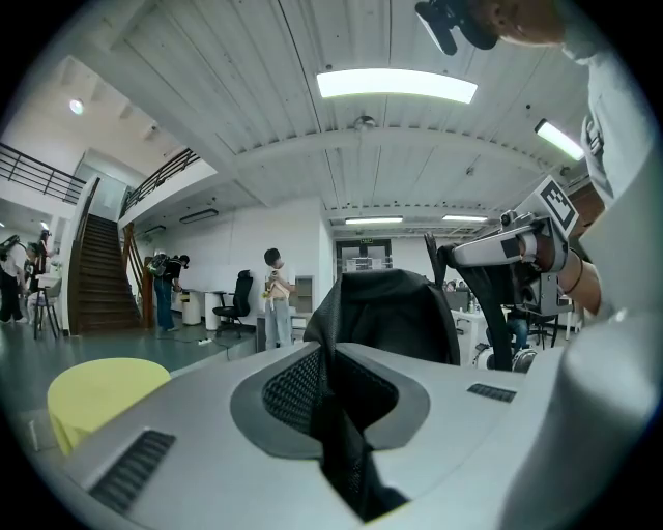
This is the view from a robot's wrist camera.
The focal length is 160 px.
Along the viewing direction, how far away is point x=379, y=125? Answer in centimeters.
Somewhere near 138 centimeters.
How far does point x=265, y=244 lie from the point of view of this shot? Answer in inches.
113 inches or so.
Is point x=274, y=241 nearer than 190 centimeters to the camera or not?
No
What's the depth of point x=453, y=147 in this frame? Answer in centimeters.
Roughly 133 centimeters from the viewpoint.
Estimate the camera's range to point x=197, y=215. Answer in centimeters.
It's 260 centimeters away.
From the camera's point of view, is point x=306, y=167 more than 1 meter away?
Yes
